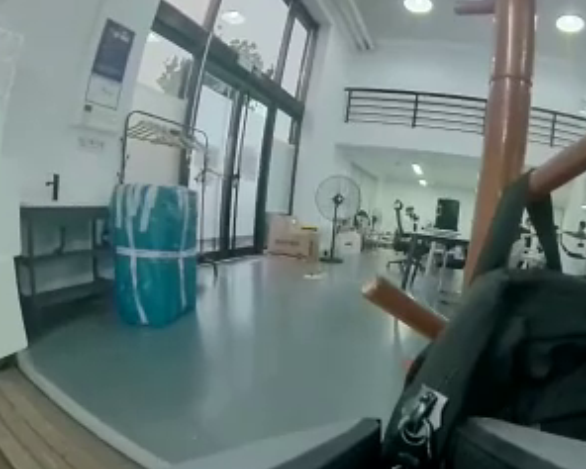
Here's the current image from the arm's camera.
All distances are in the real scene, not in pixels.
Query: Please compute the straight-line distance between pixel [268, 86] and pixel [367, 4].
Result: Roughly 254 centimetres
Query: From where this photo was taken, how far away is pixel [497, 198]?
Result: Roughly 17 centimetres
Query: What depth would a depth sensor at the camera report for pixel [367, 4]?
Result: Roughly 481 centimetres
